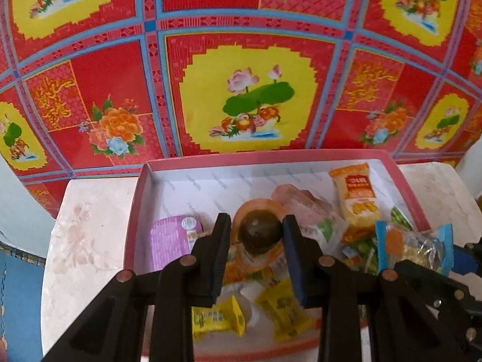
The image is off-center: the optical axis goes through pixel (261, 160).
Locate the brown round snack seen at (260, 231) in 3D relative to the camera. Output x, y, z in millimetres, where the axes are x right, y down, z forward. -> 3, 36, 112
